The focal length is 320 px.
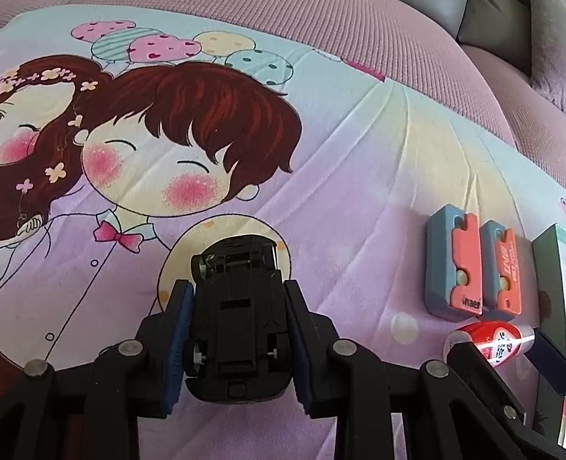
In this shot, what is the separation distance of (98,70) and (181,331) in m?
0.211

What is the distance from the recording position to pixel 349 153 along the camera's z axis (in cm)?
20.7

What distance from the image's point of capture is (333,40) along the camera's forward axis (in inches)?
13.01

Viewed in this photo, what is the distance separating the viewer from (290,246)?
16.2 centimetres

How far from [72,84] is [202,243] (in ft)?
0.528

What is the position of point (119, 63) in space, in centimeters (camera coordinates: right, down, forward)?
(-12.5, -13.1, 19.8)

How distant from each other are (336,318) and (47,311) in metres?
0.138

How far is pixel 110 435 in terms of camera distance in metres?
0.047

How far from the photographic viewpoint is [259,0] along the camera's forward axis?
0.355m

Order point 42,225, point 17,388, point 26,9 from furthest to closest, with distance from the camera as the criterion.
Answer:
point 26,9 → point 42,225 → point 17,388

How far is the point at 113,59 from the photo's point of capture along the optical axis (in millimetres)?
199

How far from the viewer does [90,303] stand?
0.121m

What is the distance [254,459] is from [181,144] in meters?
0.170

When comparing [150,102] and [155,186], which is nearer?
[155,186]

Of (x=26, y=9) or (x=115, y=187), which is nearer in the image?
(x=115, y=187)

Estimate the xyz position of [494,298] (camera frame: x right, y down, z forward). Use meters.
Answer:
(0.134, 0.044, 0.162)

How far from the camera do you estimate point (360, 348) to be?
0.082 metres

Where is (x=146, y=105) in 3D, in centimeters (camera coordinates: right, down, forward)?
(-8.8, -8.2, 18.2)

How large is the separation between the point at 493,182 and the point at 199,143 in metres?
0.257

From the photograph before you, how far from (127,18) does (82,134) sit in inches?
7.65

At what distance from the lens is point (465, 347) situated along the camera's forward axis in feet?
0.387

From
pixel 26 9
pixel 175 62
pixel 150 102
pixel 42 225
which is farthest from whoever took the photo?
pixel 26 9

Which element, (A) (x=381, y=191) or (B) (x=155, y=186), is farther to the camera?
(A) (x=381, y=191)
